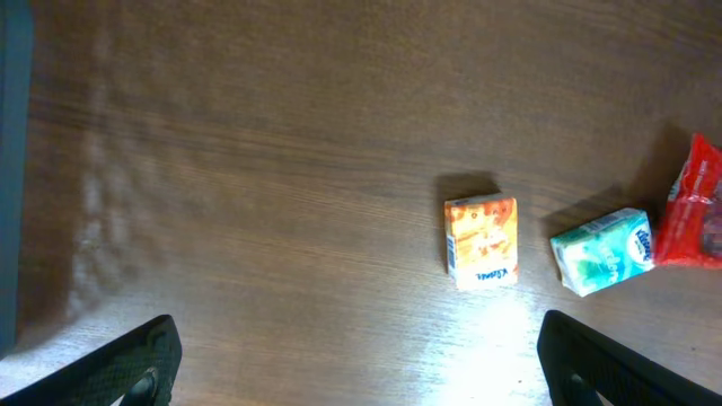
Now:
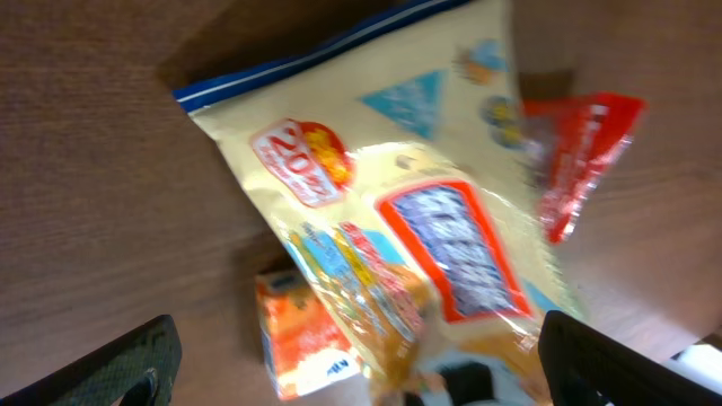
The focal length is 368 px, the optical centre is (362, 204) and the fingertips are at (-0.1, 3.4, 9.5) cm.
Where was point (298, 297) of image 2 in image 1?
[472, 209]
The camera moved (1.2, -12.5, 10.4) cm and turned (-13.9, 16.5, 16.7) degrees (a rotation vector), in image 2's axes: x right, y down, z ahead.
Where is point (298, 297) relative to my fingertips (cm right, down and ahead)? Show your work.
Same point in image 1: (472, 209)
Lens distortion: small
With the camera's turn undone = (472, 209) rotated by (13.9, -16.5, -16.7) degrees = (349, 104)
Parallax in y = 104 - 297 = -193 px
Pixels from centre = 104 - 204 = -100 px
Depth = (focal length × move down - pixels from centre × move ahead) / parallax = (368 × (-12.5) - (-100) × 10.4) / (-193) = (-4600 - (-1040)) / (-193) = -3560 / (-193) = 18.4 cm
Right of the camera = (x - centre x) × depth / focal length = (298 - 362) × 18.4 / 368 = -3.2 cm
Down from the camera = (y - centre y) × depth / focal length = (297 - 204) × 18.4 / 368 = 4.6 cm
From the fingertips = (right, down, depth) - fingertips = (-3.2, 4.6, 18.4) - (-0.1, 3.4, 9.5) = (-3.1, 1.2, 8.9) cm
Would the fingertips close on that exact spot? no
